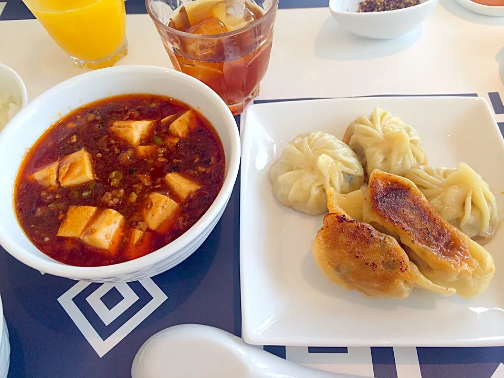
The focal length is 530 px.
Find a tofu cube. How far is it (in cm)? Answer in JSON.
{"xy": [103, 229], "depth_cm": 28.2}
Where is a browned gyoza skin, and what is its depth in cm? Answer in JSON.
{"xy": [366, 259], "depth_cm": 30.3}
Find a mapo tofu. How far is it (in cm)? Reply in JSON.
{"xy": [118, 179], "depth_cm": 30.3}
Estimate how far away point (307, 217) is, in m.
0.344
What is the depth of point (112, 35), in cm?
41.5
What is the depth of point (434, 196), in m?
0.342
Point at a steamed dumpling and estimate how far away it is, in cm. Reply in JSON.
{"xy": [314, 171], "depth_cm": 35.8}
